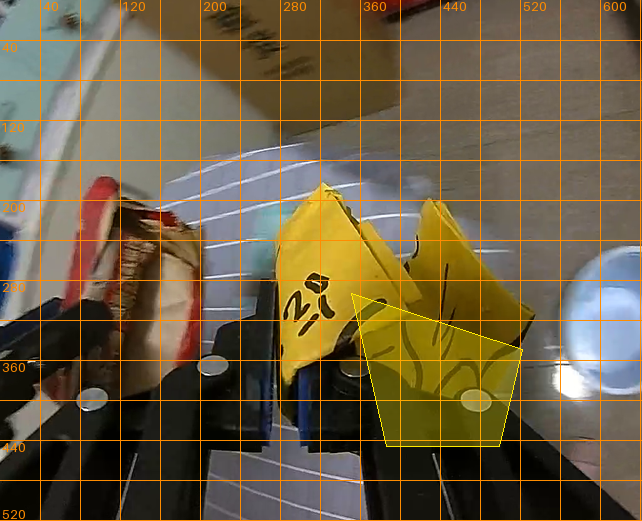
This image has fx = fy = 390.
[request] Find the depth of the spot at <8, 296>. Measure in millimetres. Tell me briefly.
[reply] Somewhere near 687 mm.
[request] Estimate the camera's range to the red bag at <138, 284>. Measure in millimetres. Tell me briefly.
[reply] Roughly 157 mm from the viewpoint.
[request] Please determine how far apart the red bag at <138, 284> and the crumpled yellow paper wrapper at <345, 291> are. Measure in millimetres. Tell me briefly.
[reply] About 106 mm.
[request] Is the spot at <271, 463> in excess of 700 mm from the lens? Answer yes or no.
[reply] No
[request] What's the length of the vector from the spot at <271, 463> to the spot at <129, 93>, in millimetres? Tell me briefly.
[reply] Straight line: 922 mm.
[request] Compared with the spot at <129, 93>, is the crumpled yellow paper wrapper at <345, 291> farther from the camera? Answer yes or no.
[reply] No
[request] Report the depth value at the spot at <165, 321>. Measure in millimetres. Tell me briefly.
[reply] Around 163 mm.
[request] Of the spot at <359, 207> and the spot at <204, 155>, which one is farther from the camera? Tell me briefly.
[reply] Farther: the spot at <204, 155>
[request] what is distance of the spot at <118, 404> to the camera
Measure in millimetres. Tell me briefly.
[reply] 71 mm.
